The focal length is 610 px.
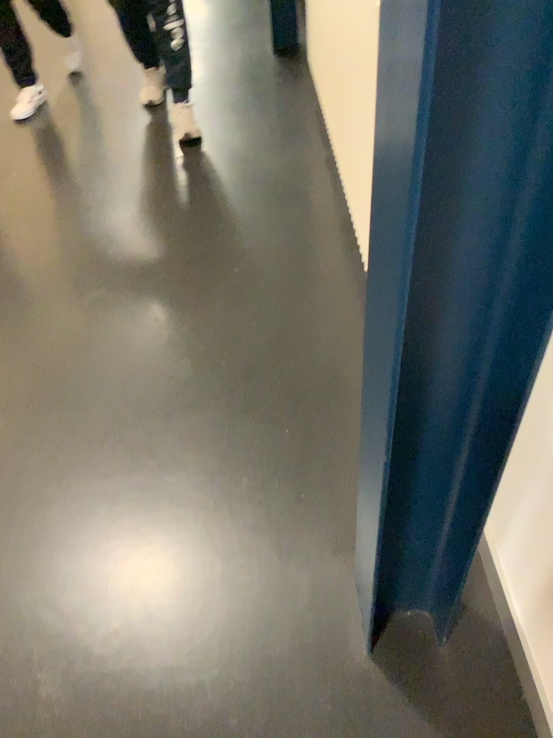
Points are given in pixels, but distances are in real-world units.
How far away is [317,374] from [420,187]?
3.96 feet

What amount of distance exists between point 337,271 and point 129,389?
2.67ft

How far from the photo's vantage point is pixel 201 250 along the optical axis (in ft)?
7.31

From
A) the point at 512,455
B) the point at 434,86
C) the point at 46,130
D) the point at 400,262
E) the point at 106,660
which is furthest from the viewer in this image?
the point at 46,130

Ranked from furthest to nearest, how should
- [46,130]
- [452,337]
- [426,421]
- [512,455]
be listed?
[46,130], [512,455], [426,421], [452,337]

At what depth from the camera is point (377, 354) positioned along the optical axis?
0.69 metres

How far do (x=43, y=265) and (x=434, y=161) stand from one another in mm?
1978

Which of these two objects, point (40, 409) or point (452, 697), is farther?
point (40, 409)

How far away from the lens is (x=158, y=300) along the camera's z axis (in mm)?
2045

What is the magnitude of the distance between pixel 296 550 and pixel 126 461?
0.51m

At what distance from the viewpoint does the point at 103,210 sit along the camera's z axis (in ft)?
8.16

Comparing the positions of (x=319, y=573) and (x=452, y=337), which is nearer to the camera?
(x=452, y=337)

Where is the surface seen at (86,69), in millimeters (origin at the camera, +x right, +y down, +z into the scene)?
(-1121, -1732, 3627)

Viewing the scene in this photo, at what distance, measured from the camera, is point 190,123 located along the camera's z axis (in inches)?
115

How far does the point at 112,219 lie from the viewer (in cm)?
243

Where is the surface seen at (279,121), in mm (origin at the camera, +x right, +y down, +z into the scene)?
(20, -1156, 2943)

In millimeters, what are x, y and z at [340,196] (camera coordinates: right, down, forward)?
(255, -652, 2412)

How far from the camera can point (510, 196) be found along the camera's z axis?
1.84 feet

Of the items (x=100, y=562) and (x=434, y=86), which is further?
(x=100, y=562)

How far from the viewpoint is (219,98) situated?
10.4 ft

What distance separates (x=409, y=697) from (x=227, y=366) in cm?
98

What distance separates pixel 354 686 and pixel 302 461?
21.2 inches

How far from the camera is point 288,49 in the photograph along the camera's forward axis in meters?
3.52
